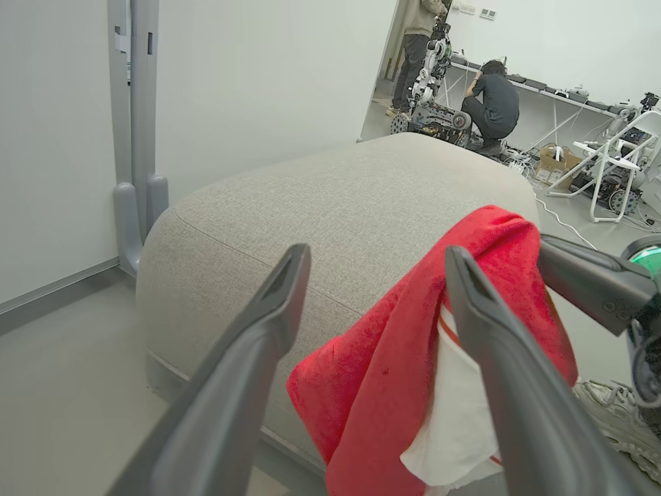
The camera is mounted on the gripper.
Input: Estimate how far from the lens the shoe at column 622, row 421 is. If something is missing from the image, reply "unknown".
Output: 59.5 centimeters
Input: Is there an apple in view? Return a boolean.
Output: false
